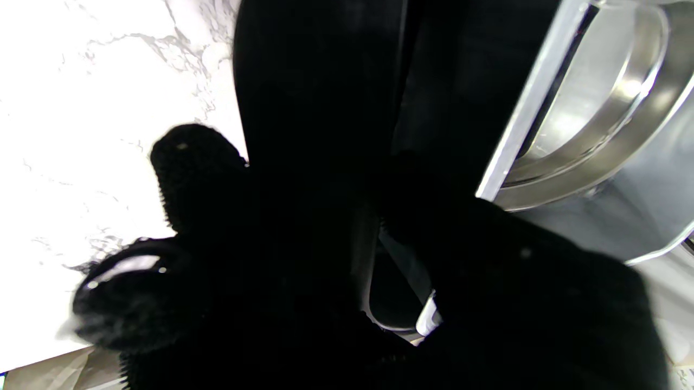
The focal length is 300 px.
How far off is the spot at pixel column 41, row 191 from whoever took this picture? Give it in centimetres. 23.9 cm.
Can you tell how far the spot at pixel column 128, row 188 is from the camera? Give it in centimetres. 26.9 cm.
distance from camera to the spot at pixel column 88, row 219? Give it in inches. 11.0 in.
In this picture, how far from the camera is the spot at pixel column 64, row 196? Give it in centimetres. 25.0 cm.
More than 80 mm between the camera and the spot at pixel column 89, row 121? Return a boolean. True
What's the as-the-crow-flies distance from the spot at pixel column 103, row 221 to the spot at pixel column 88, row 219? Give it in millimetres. 11 mm.
